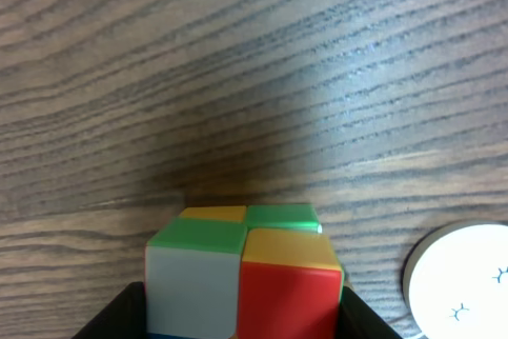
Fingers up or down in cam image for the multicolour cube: up
